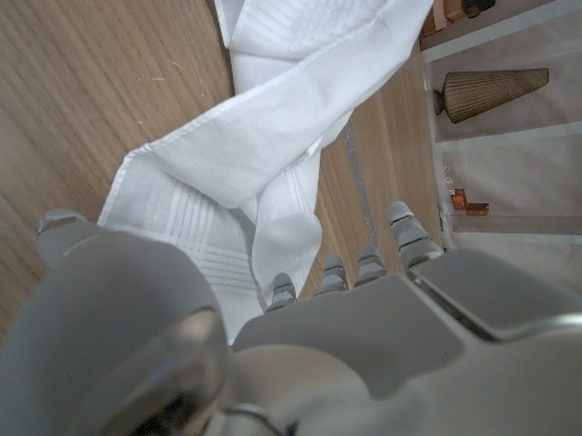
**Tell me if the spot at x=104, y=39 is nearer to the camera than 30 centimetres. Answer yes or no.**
Yes

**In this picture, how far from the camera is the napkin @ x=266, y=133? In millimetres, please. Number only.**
135

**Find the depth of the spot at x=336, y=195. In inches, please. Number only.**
12.3

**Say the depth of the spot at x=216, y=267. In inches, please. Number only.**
7.5

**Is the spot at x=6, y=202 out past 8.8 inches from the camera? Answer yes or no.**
No

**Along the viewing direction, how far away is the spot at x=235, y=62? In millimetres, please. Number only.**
183

